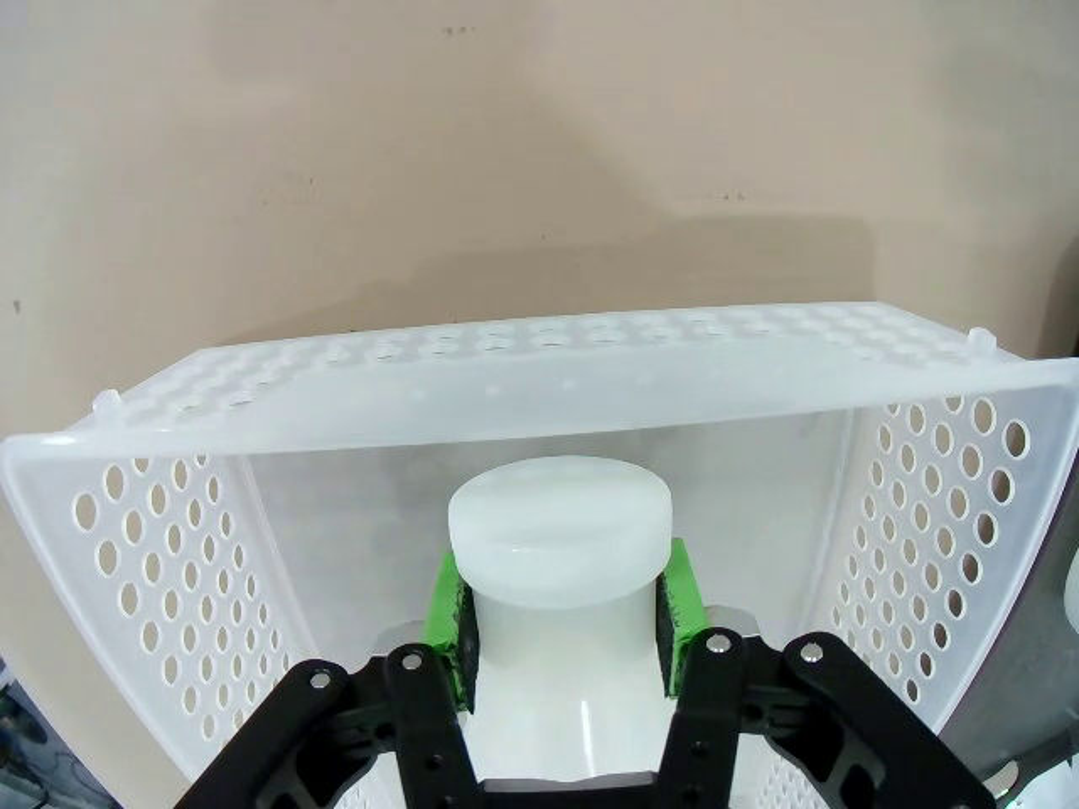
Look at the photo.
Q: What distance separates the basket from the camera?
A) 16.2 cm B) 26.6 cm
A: A
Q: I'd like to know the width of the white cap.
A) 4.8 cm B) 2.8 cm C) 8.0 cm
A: A
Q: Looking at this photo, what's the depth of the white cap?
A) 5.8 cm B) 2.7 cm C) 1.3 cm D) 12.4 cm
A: D
